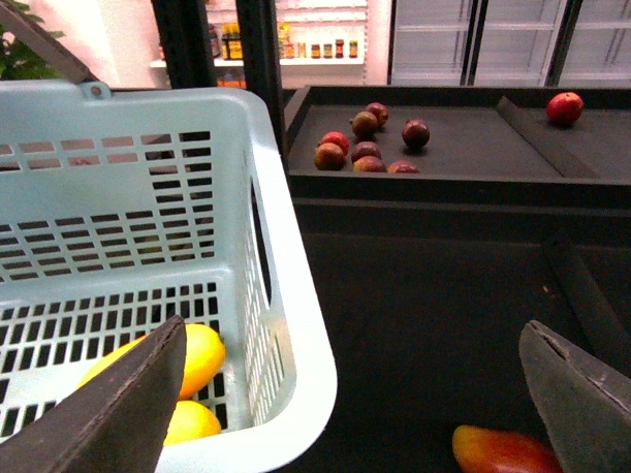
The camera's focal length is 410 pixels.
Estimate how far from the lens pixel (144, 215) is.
About 14.9 inches
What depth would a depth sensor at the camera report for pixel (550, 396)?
About 3.5 inches
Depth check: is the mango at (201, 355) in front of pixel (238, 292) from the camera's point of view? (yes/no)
Yes
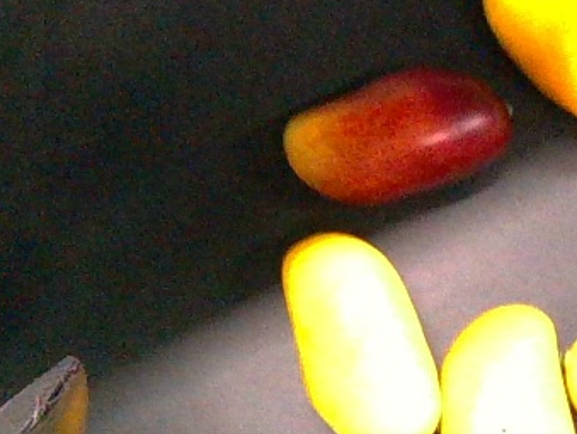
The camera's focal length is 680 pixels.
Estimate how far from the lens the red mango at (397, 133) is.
About 13.8 inches
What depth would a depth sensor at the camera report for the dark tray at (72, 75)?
About 17.9 inches
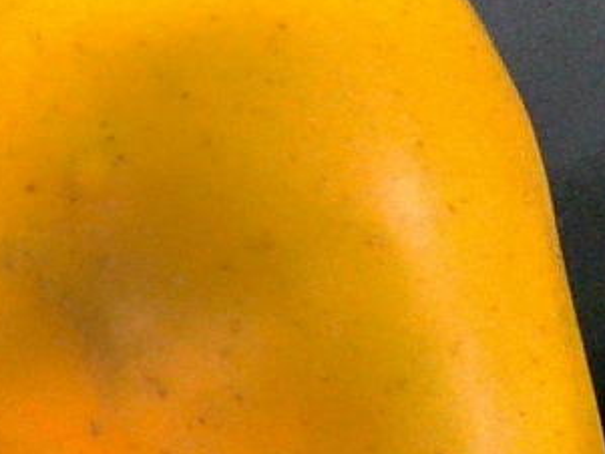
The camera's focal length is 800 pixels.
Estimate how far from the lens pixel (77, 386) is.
About 2.4 inches
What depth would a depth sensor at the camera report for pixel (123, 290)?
About 2.4 inches
